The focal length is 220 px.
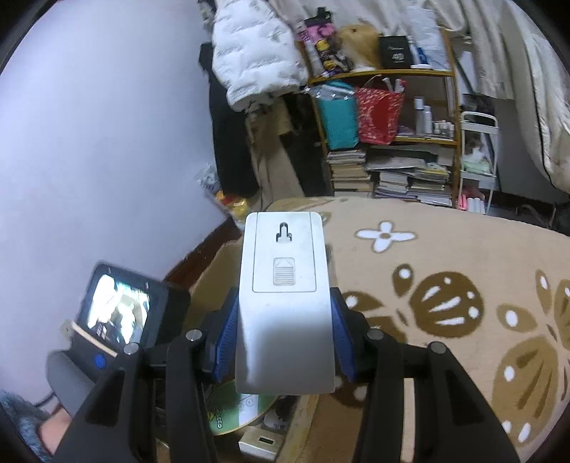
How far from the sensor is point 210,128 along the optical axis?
107.9 cm

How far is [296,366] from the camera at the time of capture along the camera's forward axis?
0.090m

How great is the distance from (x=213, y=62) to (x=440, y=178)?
1.129 m

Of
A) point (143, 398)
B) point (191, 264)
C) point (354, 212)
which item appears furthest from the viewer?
point (191, 264)

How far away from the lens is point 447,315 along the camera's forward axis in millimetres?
215

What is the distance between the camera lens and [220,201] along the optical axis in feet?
3.641

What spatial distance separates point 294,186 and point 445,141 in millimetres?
793

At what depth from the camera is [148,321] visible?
0.376 feet

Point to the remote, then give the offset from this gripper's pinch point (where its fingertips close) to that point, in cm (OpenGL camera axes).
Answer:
(283, 303), offset (-0.2, 0.3, 2.2)

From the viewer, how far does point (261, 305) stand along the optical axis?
107mm

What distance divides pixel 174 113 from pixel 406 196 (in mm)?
1258

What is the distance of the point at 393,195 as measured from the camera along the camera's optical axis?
3.295 feet

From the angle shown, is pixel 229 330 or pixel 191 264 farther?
pixel 191 264

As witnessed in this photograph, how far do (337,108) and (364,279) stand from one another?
0.800 meters

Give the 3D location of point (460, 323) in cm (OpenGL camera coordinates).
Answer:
(22.7, -11.2, -19.9)

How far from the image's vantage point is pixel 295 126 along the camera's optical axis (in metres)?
1.052

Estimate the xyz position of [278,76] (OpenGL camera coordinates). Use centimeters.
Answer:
(-2.3, 56.3, -62.2)

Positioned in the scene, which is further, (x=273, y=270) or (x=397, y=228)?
(x=397, y=228)
